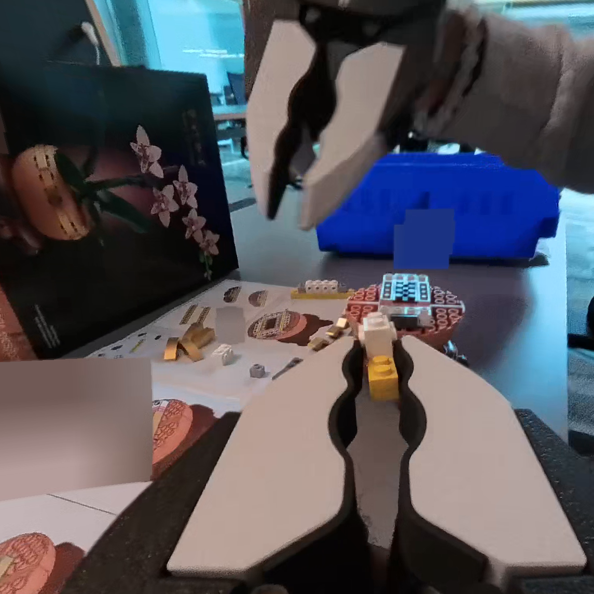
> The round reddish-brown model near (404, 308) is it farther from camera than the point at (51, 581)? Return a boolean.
true
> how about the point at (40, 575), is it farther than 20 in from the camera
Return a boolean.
false
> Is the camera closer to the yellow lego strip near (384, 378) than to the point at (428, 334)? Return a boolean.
true
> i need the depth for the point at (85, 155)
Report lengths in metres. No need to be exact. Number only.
0.37
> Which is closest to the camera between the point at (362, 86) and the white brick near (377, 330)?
white brick near (377, 330)
